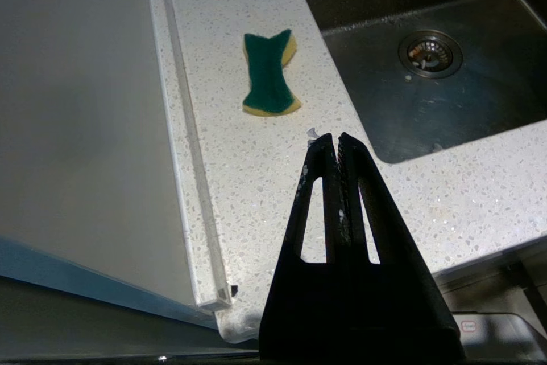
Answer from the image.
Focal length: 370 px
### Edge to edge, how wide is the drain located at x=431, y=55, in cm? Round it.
Just about 11cm.

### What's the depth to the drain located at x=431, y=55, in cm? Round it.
It's about 68cm away.

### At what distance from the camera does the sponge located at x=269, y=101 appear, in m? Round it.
Around 0.35m.

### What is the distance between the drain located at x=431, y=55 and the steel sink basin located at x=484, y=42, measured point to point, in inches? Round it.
It's about 4in.

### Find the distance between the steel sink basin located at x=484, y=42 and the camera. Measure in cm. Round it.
Depth: 69cm.

